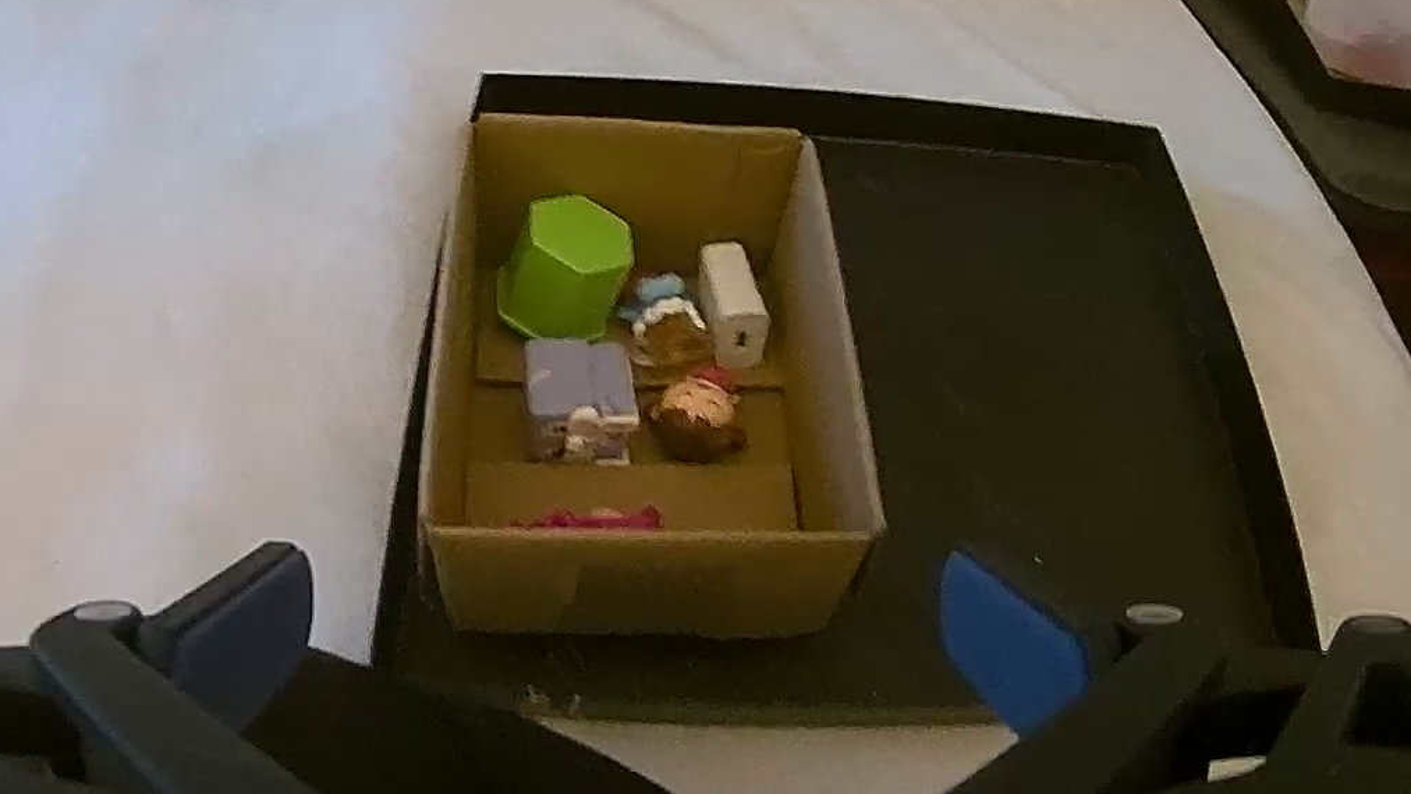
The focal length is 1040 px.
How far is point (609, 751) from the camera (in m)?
0.36
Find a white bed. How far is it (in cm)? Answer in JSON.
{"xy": [17, 215], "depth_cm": 52.7}
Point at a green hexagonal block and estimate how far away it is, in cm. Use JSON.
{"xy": [570, 268], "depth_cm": 43.5}
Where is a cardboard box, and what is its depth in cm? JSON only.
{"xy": [644, 584], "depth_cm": 34.0}
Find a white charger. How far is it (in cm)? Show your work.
Location: (734, 302)
Edge pixels: (711, 243), (751, 369)
Span in the image = sqrt((751 - 711)**2 + (369 - 243)**2) = 132 px
Actual span ~ 6.0 cm
Depth = focal length * actual span / span in the image = 1040 * 6.0 / 132 = 47.3 cm
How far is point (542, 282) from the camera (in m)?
0.44
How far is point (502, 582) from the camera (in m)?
0.34
